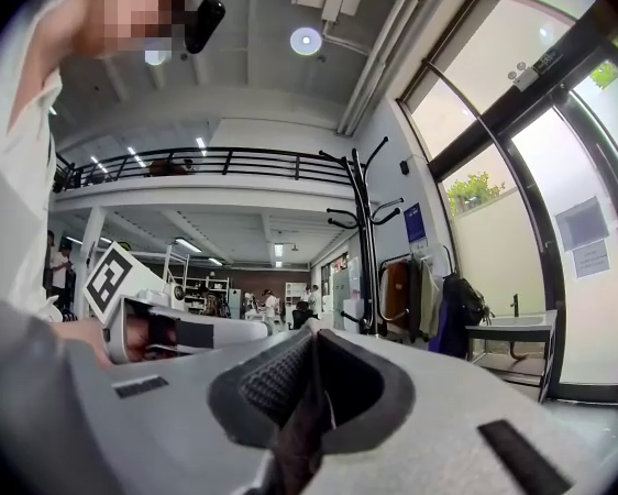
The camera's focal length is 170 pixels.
Operator: Range to the spot at pixel 453,232?
Robot: The spot at pixel 453,232 sits 1.58 m from the camera.
Operator: Range to the spot at pixel 321,98?
Robot: The spot at pixel 321,98 sits 3.44 m from the camera.
Operator: Range to the spot at pixel 408,339?
Robot: The spot at pixel 408,339 sits 1.68 m from the camera.
Operator: Range to the spot at pixel 186,155?
Robot: The spot at pixel 186,155 sits 2.68 m from the camera.
Operator: Range to the spot at pixel 256,279?
Robot: The spot at pixel 256,279 sits 5.89 m from the camera.
Operator: Range to the spot at pixel 341,185?
Robot: The spot at pixel 341,185 sits 3.02 m from the camera.
Operator: How far does the camera sit from the spot at pixel 432,257?
Robot: Relative to the camera, the spot at pixel 432,257 sits at a depth of 1.40 m.
Operator: Now find how far the spot at pixel 256,279 is from the spot at pixel 186,155.
Robot: Measured point to point, the spot at pixel 186,155 and the spot at pixel 256,279 are 4.45 m apart.
